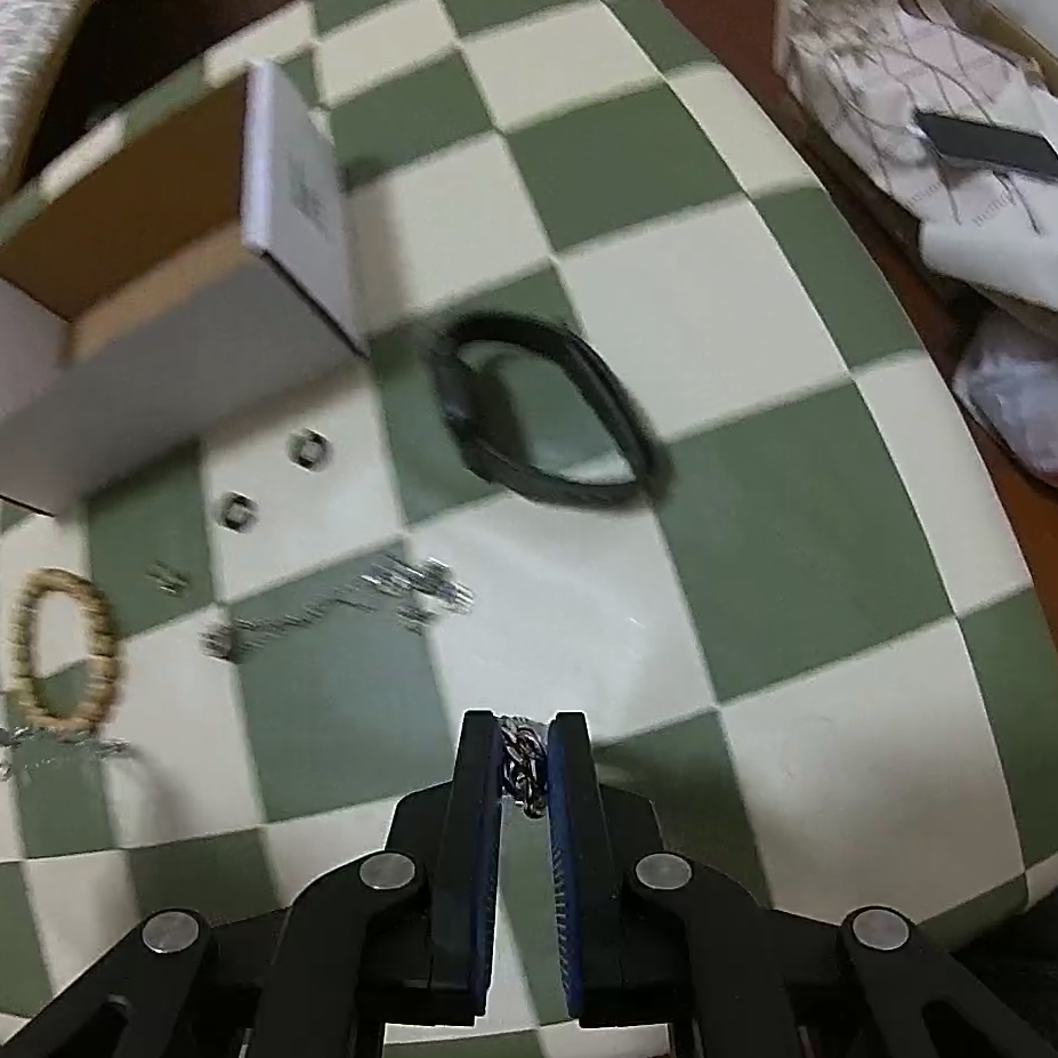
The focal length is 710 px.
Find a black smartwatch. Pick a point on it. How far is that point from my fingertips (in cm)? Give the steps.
Where the fingertips would meet: pixel (528, 747), depth ≈ 12.9 cm
Black smartwatch: pixel (454, 382), depth ≈ 19.7 cm
Ahead = object depth - fingertip depth = 19.7 - 12.9 = 6.8 cm
Right of the fingertips ≈ -2.1 cm
Down from the fingertips ≈ -8.5 cm
Distance = √(ahead² + right² + down²) = √(6.8² + (-2.1)² + (-8.5)²) = 11.1 cm
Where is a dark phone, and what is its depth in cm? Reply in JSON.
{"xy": [974, 145], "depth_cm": 44.4}
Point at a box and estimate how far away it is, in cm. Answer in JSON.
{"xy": [124, 362], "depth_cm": 20.2}
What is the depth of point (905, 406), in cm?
19.3
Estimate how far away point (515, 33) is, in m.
0.278
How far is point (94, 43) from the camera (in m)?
1.400
